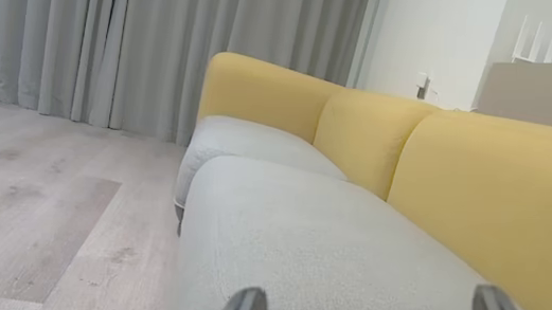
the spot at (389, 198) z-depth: 1.692 metres.
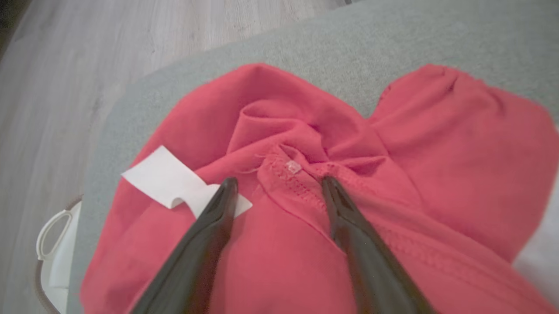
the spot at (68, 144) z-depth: 0.757 metres.
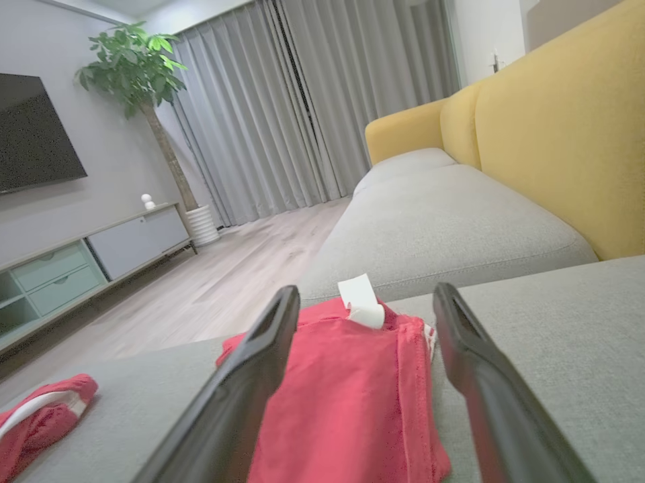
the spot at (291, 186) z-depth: 3.848 metres.
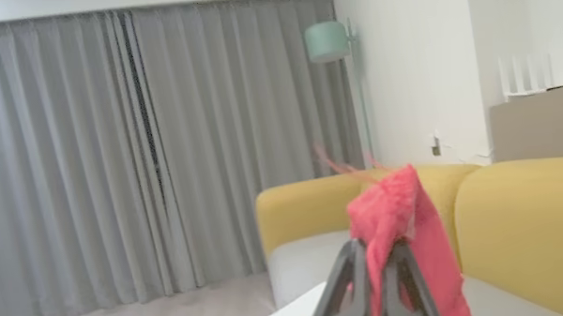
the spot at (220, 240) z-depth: 3.499 metres.
